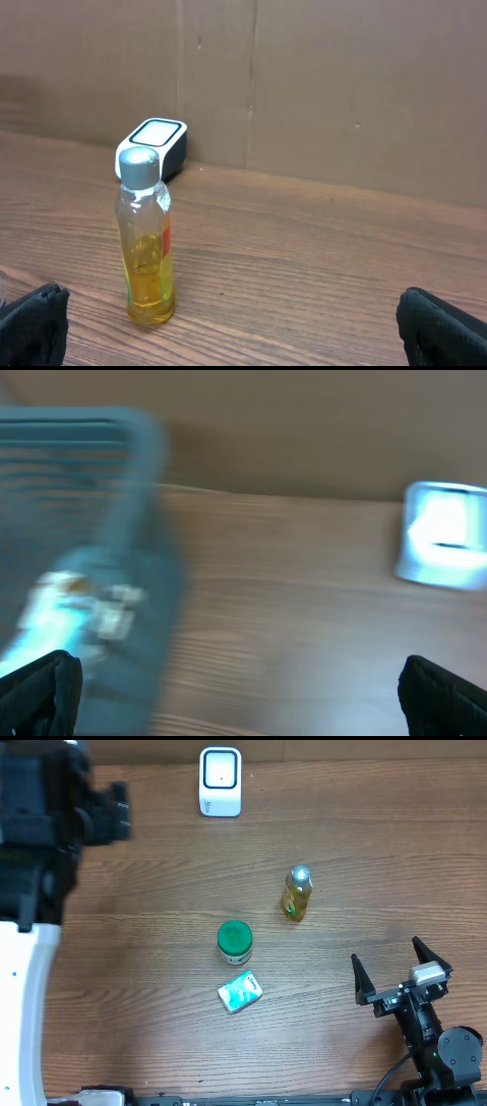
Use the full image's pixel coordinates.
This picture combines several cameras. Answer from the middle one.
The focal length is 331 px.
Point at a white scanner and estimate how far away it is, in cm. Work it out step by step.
Pixel: (453, 536)
Edges: (447, 587), (460, 484)
Size in pixels = sqrt((460 - 447)^2 + (587 - 484)^2) = 104 px
Physical size: about 14.4 cm
Distance from the camera = focal length * physical size / size in pixels = 331 * 14.4 / 104 = 45.8 cm
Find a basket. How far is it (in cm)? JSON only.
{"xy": [33, 523], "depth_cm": 48.1}
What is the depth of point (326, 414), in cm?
44.5
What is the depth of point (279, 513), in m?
0.58
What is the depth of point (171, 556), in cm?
43.4
